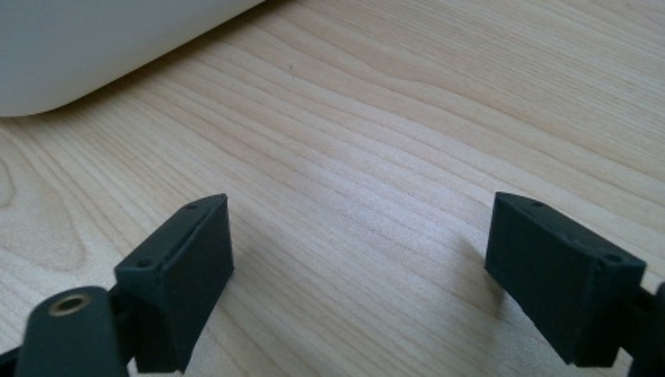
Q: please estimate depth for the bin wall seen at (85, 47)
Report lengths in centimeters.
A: 11.1 cm.
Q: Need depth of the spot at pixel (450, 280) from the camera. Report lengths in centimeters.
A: 10.2 cm.
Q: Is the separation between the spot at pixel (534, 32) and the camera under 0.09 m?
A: No.
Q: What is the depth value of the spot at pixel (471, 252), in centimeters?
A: 10.7 cm.
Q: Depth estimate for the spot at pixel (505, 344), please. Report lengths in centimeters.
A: 9.4 cm.
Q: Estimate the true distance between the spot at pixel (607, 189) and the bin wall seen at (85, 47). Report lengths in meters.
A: 0.183 m.
